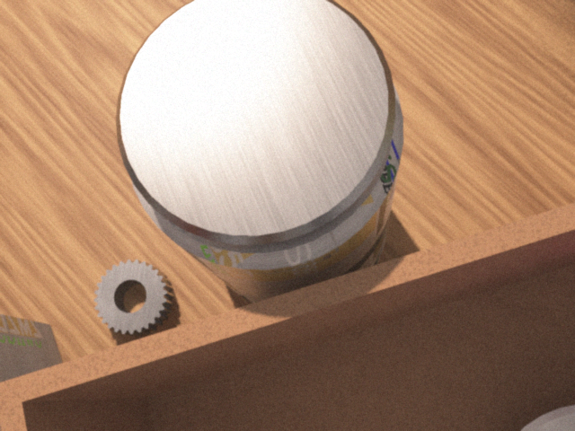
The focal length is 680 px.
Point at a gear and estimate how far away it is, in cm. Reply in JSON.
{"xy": [117, 292], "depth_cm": 30.8}
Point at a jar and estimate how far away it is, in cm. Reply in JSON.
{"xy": [264, 140], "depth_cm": 17.8}
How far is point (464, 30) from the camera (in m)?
0.334
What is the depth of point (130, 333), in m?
0.299
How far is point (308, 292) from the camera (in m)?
0.189
